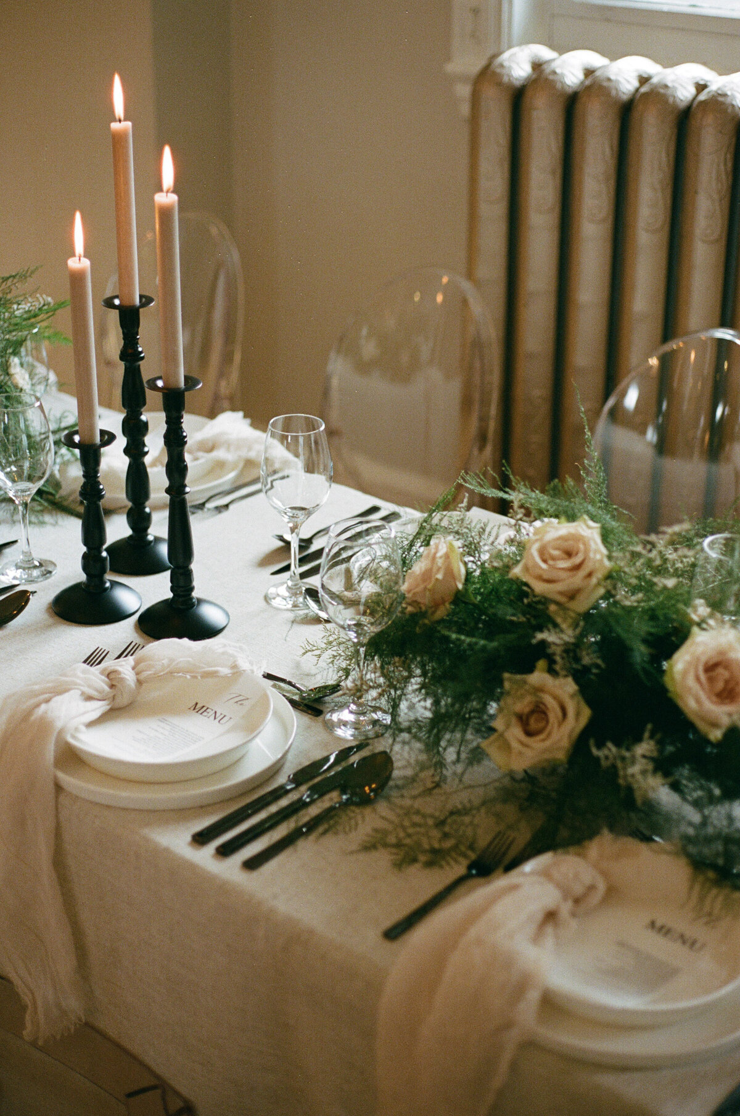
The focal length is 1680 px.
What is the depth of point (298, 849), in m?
1.646
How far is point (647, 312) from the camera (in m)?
3.237
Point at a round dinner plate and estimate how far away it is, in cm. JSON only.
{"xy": [187, 789], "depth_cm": 171.0}
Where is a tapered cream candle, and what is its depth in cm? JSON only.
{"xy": [170, 275], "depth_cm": 193.1}
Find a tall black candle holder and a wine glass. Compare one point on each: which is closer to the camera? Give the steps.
Tall black candle holder: at (136, 451), depth ≈ 215.5 cm
Wine glass: at (359, 608), depth ≈ 178.7 cm
Depths: 178.7 < 215.5
Answer: wine glass
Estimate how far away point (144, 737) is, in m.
1.770
